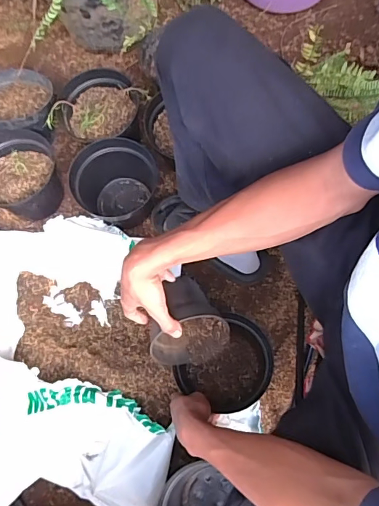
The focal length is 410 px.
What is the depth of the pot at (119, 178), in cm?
89.1
